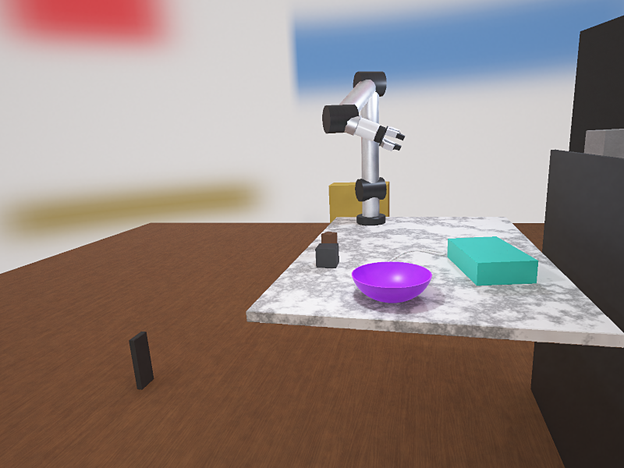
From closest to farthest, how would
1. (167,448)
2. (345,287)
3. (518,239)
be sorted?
1. (345,287)
2. (518,239)
3. (167,448)

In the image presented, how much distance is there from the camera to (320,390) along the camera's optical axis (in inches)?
82.89

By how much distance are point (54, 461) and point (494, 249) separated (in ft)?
6.385

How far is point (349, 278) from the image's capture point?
1.166 meters

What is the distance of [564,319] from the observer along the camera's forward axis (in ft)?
2.792

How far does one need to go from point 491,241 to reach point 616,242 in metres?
0.337

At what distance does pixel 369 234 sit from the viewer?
1663 millimetres

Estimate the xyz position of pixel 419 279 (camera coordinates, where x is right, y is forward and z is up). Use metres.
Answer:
(0.276, 1.038, -0.117)

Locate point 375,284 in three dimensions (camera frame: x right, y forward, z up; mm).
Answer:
(169, 1072, -134)

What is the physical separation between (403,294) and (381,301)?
66 mm

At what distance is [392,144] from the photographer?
4.807 ft

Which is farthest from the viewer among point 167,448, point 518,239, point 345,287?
point 167,448

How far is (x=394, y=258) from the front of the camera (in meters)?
1.311

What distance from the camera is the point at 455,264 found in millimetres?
1222

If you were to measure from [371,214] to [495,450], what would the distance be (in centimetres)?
110.3

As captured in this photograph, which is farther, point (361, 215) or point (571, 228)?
point (361, 215)

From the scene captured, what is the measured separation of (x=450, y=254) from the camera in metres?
1.273

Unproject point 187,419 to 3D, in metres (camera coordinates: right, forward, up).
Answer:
(-0.598, 1.939, -0.890)

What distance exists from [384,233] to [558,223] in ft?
2.326

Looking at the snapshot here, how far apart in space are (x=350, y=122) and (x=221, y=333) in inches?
73.65

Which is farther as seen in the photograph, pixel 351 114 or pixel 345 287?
pixel 351 114

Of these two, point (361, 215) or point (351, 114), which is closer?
point (351, 114)

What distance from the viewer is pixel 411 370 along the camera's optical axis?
7.330ft
